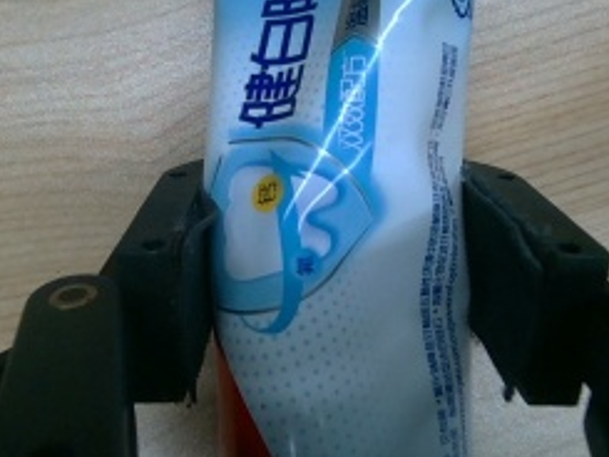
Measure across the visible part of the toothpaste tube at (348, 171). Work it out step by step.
Actual span ~ 3.7 cm
Endpoints: (205, 171), (461, 171)
Span in the image = 461 - 205 = 256 px
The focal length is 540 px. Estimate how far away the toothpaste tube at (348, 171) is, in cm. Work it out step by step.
Depth = focal length * actual span / span in the image = 540 * 3.7 / 256 = 7.8 cm
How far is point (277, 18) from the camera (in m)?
0.091
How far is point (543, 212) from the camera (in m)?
0.076
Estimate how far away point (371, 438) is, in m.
0.076
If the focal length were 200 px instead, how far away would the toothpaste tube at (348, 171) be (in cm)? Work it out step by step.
Depth = focal length * actual span / span in the image = 200 * 3.7 / 256 = 2.9 cm
